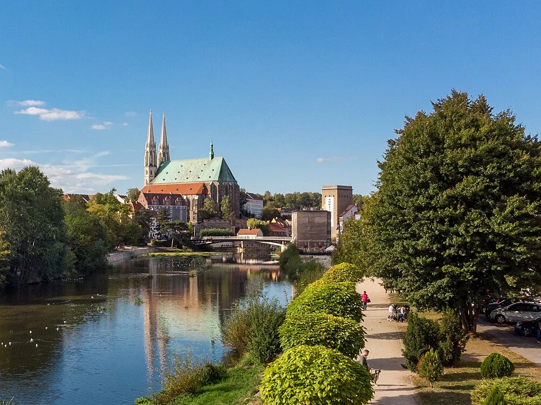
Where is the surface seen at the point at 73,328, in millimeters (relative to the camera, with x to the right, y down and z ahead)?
(-12825, 8188, 41881)

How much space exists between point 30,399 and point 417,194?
18524mm

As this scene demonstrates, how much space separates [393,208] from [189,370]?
1205cm

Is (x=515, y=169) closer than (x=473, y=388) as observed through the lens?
No

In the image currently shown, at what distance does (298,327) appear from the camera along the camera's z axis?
2146 centimetres

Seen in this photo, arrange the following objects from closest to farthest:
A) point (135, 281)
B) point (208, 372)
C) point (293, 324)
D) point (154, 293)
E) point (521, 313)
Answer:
1. point (293, 324)
2. point (208, 372)
3. point (521, 313)
4. point (154, 293)
5. point (135, 281)

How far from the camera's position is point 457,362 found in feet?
85.0

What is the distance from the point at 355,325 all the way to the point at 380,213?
1185cm

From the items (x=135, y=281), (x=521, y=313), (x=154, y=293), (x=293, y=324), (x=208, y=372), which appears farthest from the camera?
(x=135, y=281)

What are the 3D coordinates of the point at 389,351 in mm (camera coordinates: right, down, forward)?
(5149, 6597, 29720)

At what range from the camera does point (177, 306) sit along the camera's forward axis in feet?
180

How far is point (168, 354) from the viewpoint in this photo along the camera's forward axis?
33945 mm

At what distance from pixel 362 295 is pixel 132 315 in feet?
57.2

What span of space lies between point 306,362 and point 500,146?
17755 millimetres

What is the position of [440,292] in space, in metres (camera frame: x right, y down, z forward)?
(7.12, 3.89, 29.23)

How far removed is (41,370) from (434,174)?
784 inches

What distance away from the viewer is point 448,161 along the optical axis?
29.9m

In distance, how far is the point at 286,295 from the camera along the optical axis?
61.7m

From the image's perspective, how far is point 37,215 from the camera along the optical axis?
2670 inches

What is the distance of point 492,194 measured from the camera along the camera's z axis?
29.3 m

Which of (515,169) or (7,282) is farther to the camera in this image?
(7,282)

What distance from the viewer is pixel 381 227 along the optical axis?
107 ft

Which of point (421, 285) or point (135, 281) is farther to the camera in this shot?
point (135, 281)
